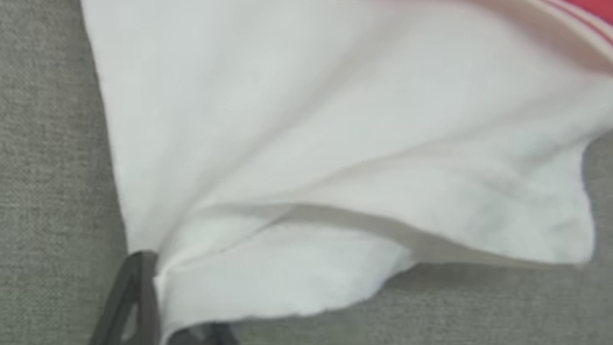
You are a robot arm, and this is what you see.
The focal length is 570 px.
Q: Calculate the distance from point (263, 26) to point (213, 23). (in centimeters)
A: 1.3 centimeters
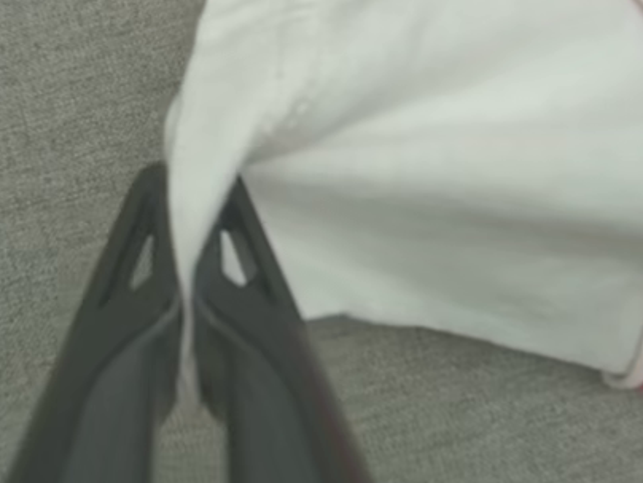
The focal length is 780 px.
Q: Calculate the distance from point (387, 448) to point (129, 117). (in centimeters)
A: 9.0 centimeters
